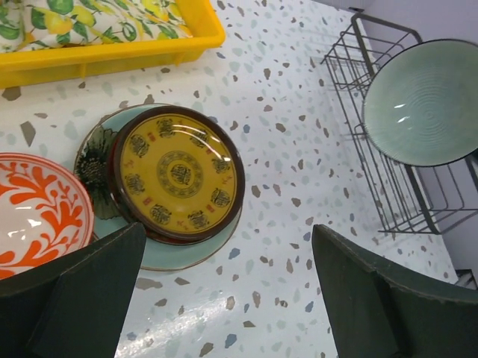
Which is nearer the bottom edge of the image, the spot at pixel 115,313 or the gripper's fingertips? The spot at pixel 115,313 is closer to the bottom edge than the gripper's fingertips.
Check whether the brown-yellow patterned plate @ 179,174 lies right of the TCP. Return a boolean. False
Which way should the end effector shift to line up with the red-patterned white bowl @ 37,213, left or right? The red-patterned white bowl @ 37,213? left.
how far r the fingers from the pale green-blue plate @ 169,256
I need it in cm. 18.8 cm away.
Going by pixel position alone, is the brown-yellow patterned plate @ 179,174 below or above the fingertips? The brown-yellow patterned plate @ 179,174 appears above the fingertips in the shot.
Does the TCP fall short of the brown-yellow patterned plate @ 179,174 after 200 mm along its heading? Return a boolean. False
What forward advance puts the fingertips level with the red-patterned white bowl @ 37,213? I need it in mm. About 76 mm.
